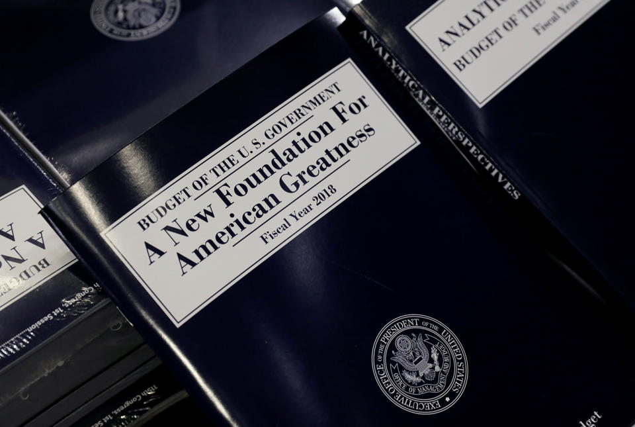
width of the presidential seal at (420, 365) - 60 mm
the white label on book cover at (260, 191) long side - 178 mm
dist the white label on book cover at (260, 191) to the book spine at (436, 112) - 121 mm
